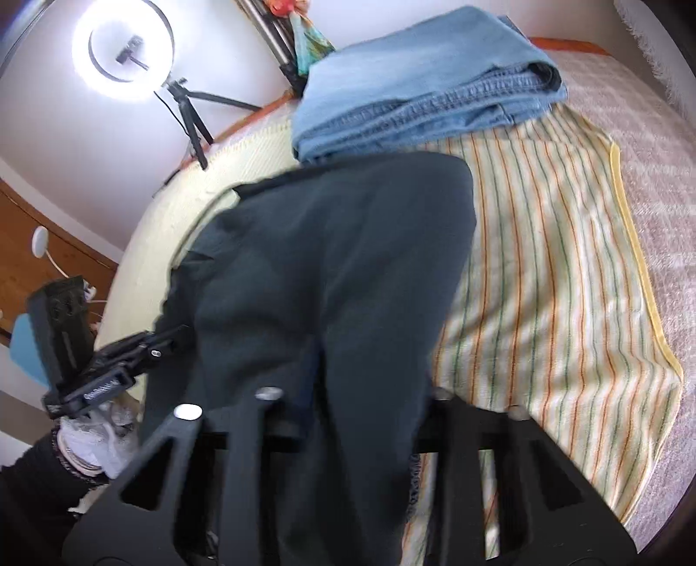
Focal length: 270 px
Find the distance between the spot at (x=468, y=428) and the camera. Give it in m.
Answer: Its depth is about 0.061 meters.
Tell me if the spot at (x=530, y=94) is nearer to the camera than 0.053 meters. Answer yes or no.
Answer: No
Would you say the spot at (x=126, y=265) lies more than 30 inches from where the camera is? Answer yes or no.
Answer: No
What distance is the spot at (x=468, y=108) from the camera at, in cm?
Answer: The spot at (x=468, y=108) sits about 15.2 centimeters away.
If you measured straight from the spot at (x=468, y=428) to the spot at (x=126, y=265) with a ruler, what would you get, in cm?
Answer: 74.6 centimeters
